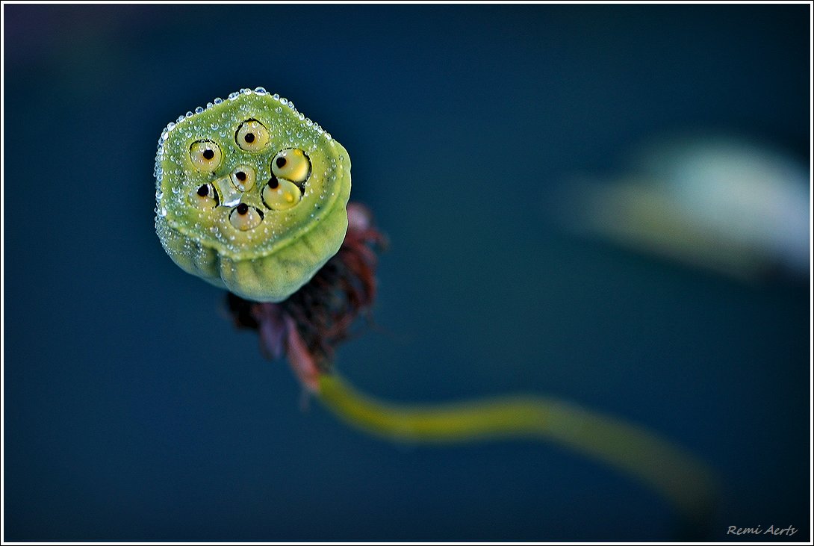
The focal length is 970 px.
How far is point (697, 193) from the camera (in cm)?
31.5
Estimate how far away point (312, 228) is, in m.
0.171
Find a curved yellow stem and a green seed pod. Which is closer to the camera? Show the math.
Curved yellow stem: at (536, 426), depth ≈ 26.6 cm
Green seed pod: at (251, 194), depth ≈ 17.5 cm
Comparison: 17.5 < 26.6
Closer to the camera: green seed pod
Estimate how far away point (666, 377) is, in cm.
32.5
